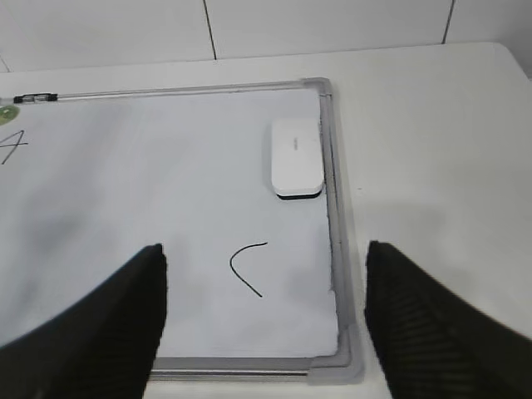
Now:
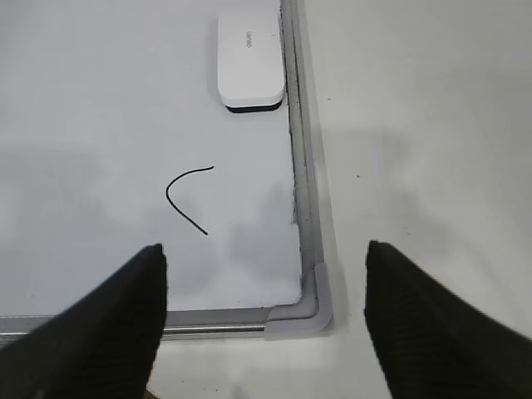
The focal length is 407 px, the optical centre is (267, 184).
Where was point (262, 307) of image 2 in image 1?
[305, 357]
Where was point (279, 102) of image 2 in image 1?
[319, 192]
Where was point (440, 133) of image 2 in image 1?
[454, 219]
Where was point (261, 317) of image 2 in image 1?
[305, 365]
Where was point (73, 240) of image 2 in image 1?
hidden
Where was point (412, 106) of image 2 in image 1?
[429, 196]
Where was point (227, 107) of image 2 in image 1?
[278, 195]
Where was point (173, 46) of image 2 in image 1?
[236, 148]
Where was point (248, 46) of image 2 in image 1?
[295, 148]
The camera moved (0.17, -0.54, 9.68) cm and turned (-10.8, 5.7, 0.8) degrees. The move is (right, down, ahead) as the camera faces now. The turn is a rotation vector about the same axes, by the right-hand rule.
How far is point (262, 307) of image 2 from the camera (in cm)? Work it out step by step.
Same point in image 1: (305, 357)
Lens distortion: small
With the camera's turn undone = (305, 357) rotated by (10.8, -5.7, -0.8) degrees = (265, 271)
Parallax in y = 271 - 307 = -36 px
Pixels from centre = 271 - 184 = 87 px
Depth = (focal length * move down - pixels from centre * move ahead) / parallax = (407 * (-0.54) - 87 * 9.68) / (-36) = (-219.78 - 842.16) / (-36) = -1061.94 / (-36) = 29.5 cm
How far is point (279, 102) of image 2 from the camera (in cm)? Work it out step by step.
Same point in image 1: (319, 192)
Lens distortion: small
With the camera's turn undone = (319, 192) rotated by (10.8, -5.7, -0.8) degrees = (278, 114)
Parallax in y = 114 - 102 = 12 px
Pixels from centre = 114 - 184 = -70 px
Depth = (focal length * move down - pixels from centre * move ahead) / parallax = (407 * (-0.54) - (-70) * 9.68) / 12 = (-219.78 - (-677.6)) / 12 = 457.82 / 12 = 38.2 cm
